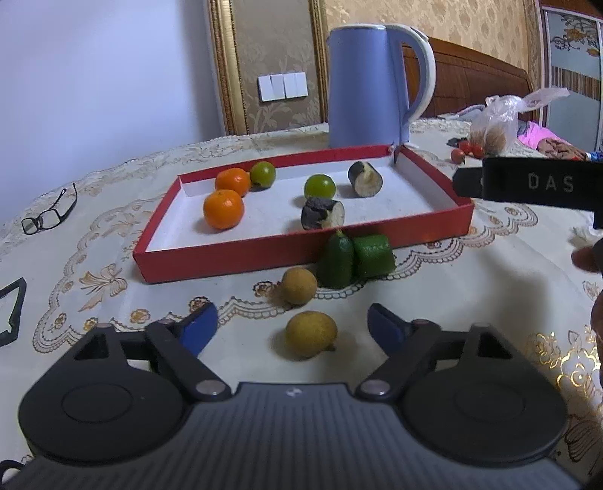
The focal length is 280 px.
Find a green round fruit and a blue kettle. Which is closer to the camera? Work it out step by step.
Green round fruit: pixel (262, 174), depth ≈ 34.7 cm
Blue kettle: pixel (369, 111), depth ≈ 40.8 cm
Compare the depths: 34.7 < 40.8
Closer: green round fruit
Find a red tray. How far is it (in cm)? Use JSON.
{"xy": [426, 218], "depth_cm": 22.0}
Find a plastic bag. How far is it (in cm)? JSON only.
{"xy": [493, 130], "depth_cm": 38.8}
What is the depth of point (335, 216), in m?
0.243
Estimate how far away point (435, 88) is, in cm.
104.6
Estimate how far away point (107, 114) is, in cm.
73.6
